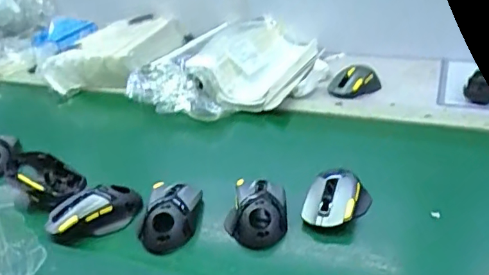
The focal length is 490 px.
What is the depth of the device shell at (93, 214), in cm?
62.4
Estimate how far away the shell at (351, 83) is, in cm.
85.1
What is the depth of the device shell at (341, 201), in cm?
60.1
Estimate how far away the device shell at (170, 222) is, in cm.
60.7
